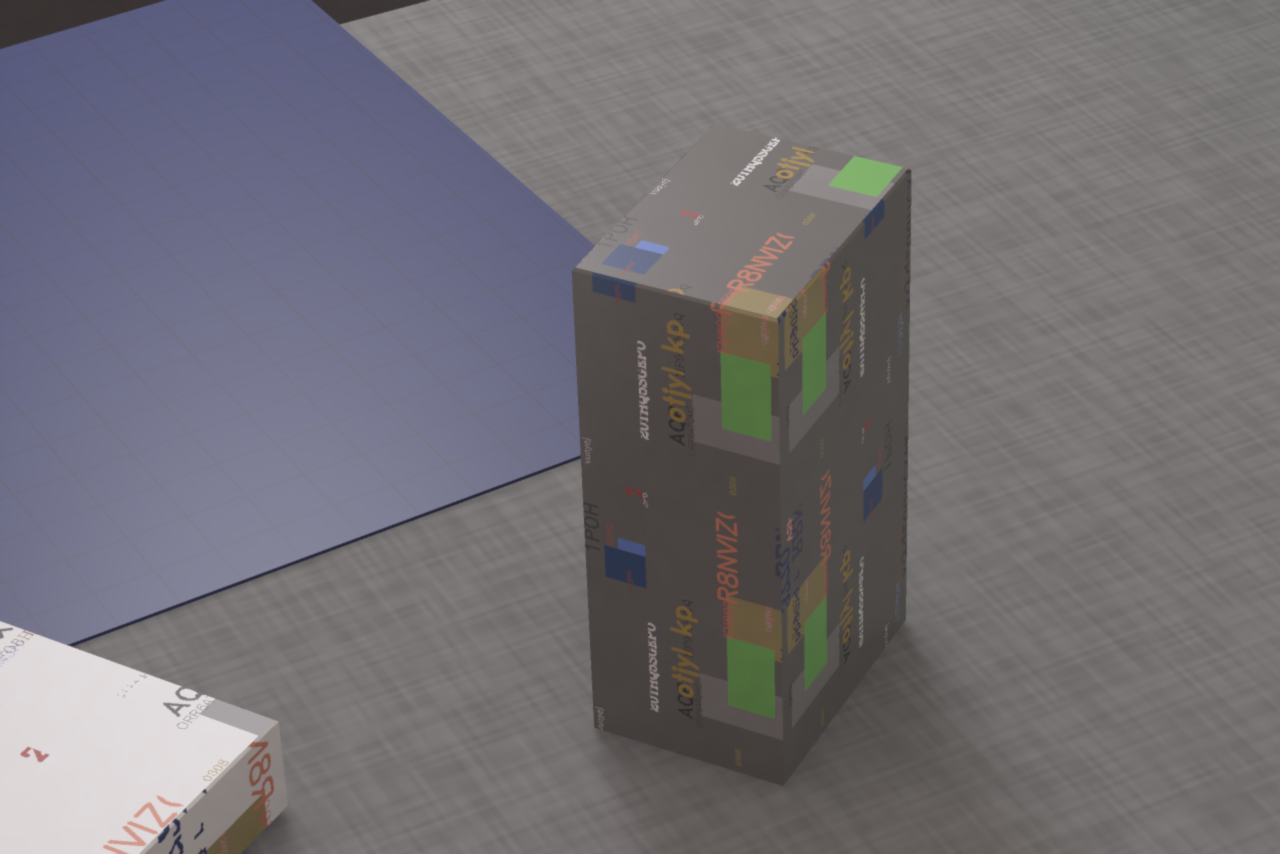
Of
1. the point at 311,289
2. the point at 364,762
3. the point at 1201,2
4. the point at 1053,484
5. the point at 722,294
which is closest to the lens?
the point at 722,294

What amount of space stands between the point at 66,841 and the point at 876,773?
0.24m

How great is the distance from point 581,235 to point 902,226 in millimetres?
293

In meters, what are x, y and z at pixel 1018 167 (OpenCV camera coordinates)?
(0.139, -0.095, 1.350)

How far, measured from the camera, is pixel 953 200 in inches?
52.45

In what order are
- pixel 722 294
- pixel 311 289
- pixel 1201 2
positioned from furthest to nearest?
pixel 1201 2 > pixel 311 289 > pixel 722 294

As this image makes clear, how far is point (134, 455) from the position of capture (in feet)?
3.98

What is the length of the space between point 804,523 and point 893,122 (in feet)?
1.25

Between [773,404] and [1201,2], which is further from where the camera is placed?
[1201,2]

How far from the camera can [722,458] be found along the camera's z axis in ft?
3.31

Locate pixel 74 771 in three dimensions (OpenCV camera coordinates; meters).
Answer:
(-0.158, 0.097, 1.028)

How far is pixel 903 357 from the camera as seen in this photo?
106.9cm

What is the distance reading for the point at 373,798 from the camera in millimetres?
1068

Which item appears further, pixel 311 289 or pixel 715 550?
pixel 311 289

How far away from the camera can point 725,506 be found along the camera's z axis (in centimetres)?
101.8

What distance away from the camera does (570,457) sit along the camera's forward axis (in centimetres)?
120.4

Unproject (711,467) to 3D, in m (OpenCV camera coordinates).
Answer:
(0.020, 0.011, 1.013)

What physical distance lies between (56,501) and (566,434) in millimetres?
168

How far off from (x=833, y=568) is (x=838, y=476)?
0.100 feet

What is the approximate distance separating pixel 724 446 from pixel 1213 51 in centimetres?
48.0

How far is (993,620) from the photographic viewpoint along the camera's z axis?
1.13 meters

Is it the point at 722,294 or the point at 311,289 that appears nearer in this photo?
the point at 722,294

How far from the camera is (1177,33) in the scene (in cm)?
143.0
